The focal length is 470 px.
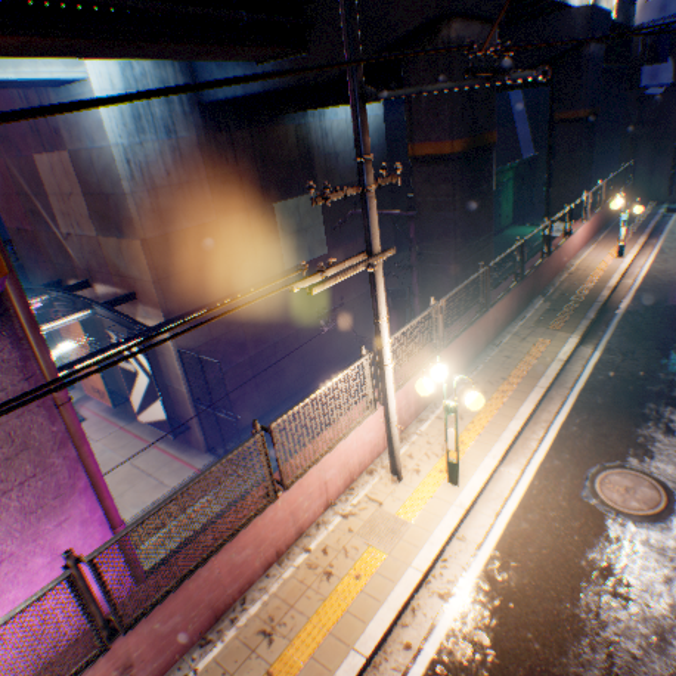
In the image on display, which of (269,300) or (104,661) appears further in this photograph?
(269,300)

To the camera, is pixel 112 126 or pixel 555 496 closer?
pixel 555 496

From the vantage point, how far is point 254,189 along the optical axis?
19.6 m

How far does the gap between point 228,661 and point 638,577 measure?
5555 mm

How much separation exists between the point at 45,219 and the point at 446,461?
2029 centimetres

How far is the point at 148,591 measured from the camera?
19.4 ft

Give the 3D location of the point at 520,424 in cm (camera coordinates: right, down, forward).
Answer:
(370, 173, 934)

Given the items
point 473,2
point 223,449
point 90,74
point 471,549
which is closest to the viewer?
point 471,549

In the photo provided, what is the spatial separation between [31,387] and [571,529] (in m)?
7.77

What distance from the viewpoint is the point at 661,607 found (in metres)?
5.91

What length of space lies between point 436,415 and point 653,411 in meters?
4.46

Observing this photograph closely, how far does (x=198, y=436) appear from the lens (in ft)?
65.2

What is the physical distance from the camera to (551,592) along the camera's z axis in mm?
6330

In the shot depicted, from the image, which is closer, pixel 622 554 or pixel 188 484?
pixel 188 484

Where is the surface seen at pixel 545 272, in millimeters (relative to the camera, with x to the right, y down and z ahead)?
(7022, -2223, 15495)

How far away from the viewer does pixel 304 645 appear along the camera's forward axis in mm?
6023

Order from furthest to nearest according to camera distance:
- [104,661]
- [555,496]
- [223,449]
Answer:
[223,449] → [555,496] → [104,661]

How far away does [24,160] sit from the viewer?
19545 mm

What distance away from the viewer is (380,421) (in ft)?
29.0

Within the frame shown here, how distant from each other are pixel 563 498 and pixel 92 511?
7220 millimetres

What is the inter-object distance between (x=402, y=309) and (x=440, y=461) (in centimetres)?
607

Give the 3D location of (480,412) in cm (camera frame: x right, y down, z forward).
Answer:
(305, 158, 988)

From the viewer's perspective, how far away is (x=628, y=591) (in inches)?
243
